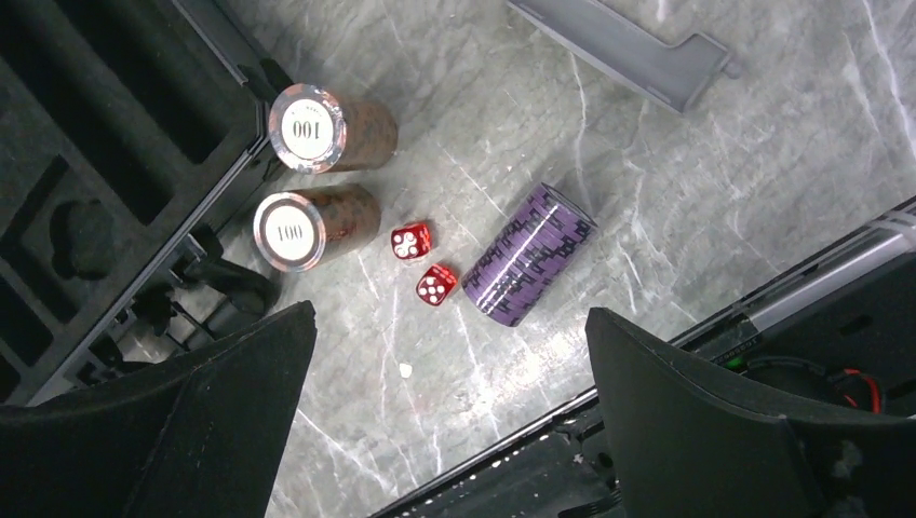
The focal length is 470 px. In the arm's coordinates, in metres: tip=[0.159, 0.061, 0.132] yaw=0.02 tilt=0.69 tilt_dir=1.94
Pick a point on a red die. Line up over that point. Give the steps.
Red die: pixel (436, 283)
Where the gripper would land: (504, 255)
Error right in the image ≈ -0.042 m
Error up in the image ≈ -0.024 m
Image right, in the arm's axes = (cos(yaw), sin(yaw)) = (cos(0.02), sin(0.02)) = (1.000, 0.020)
Image up, in the arm's axes = (-sin(yaw), cos(yaw)) = (-0.020, 1.000)
Move = error right · image right + error up · image up = -0.042 · (1.000, 0.020) + (-0.024) · (-0.020, 1.000) = (-0.042, -0.025) m
Target = tip + move = (0.159, 0.061) + (-0.042, -0.025) = (0.117, 0.036) m
Length of the move = √((-0.042)² + (-0.025)²) = 0.049 m
Lined up before moving (within 0.02 m)? 0.049 ≥ 0.02, so no
